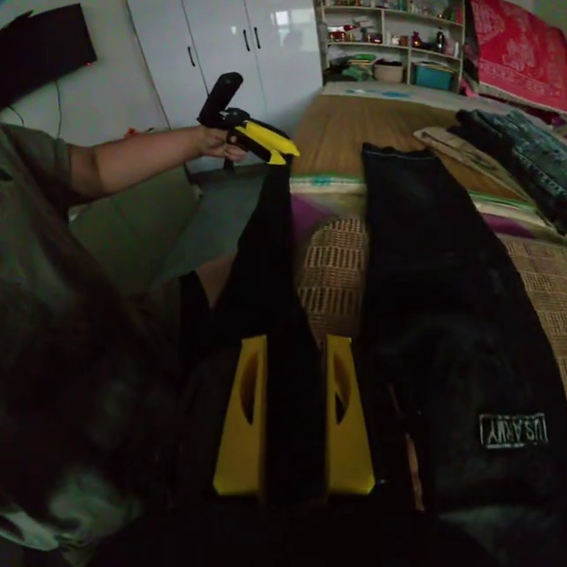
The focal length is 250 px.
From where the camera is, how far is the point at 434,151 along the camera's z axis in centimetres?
54.0

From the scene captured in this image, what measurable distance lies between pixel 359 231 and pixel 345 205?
0.320 feet

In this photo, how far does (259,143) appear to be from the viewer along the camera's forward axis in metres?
0.44

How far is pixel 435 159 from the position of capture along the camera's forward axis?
18.82 inches

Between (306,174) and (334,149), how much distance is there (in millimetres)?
151

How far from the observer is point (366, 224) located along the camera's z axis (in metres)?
0.35

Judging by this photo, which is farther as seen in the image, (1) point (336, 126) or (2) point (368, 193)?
(1) point (336, 126)

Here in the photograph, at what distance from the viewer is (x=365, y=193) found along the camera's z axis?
0.44 m

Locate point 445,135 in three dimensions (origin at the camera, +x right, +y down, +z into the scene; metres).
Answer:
(0.411, -0.418, 0.536)

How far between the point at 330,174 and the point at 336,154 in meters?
0.11

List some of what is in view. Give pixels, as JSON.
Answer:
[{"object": "black pants", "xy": [438, 332]}]

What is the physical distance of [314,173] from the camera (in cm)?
48.4

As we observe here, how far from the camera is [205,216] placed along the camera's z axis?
6.786 ft

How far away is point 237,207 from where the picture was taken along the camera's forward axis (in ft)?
6.78

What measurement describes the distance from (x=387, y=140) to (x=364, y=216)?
1.262ft

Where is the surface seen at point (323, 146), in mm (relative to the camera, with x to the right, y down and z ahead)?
(93, -339, 578)
